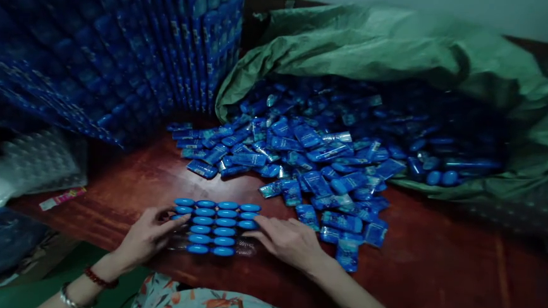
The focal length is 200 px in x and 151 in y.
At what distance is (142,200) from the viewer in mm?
364

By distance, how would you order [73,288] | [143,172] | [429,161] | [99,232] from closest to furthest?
[73,288], [99,232], [143,172], [429,161]

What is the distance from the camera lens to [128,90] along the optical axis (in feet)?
1.133

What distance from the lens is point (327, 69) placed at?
15.80 inches

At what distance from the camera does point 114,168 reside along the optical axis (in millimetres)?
388

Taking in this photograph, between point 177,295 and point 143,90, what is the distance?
0.505m

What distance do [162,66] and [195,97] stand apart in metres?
0.108

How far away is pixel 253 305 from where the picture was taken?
25.7 centimetres

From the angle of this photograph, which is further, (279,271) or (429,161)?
(429,161)

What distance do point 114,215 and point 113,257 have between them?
142mm

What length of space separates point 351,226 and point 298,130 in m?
0.275

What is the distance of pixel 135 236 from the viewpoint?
24.6cm

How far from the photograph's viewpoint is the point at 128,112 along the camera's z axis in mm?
356

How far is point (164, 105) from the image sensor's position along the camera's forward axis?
476 mm

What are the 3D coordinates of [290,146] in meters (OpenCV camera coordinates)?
(0.031, -0.021, 0.450)

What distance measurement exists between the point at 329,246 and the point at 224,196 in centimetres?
24.8

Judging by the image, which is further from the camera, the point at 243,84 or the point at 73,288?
the point at 243,84

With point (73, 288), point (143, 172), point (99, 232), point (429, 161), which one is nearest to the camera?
point (73, 288)

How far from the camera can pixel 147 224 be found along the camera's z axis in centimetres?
25.2

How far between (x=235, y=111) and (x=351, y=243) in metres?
0.439

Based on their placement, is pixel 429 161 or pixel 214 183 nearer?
pixel 214 183

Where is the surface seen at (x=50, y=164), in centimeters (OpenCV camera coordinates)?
(-45.4, 2.2, 30.3)

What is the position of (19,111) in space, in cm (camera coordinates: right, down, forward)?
(-51.9, -12.4, 30.1)
